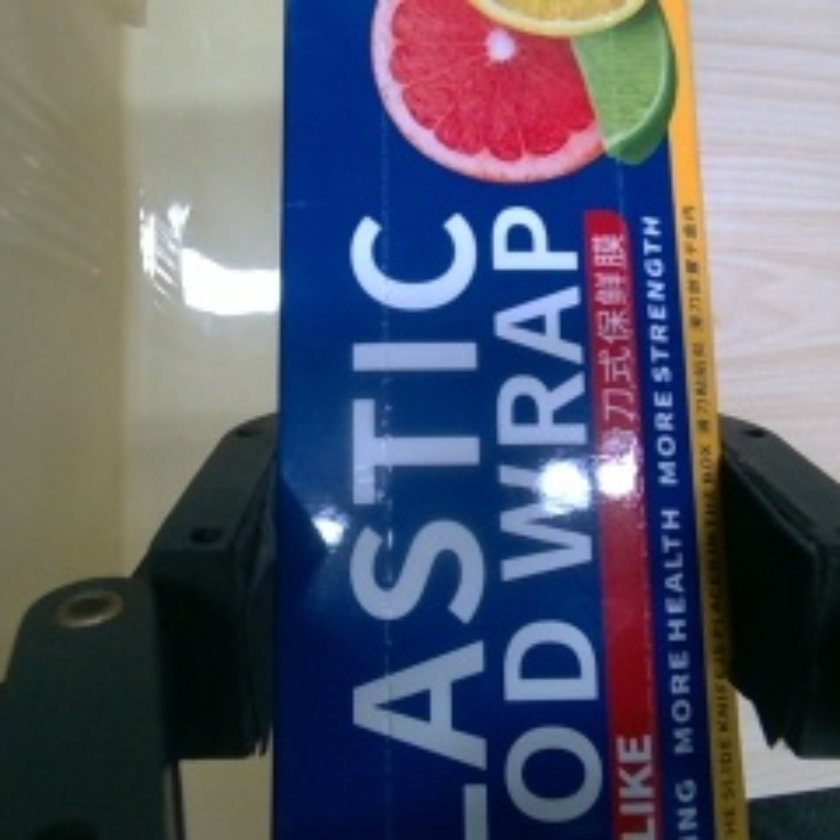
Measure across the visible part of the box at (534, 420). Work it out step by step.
Actual span ≈ 5.0 cm
Edges: (281, 420), (715, 420)
Span in the image = 715 - 281 = 434 px
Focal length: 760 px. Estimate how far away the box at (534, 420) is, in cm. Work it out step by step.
Distance = focal length * actual span / span in the image = 760 * 5.0 / 434 = 8.8 cm
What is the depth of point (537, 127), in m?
0.09
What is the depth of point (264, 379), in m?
0.33
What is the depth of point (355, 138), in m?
0.09
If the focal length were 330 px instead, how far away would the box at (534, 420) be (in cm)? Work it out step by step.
Distance = focal length * actual span / span in the image = 330 * 5.0 / 434 = 3.8 cm
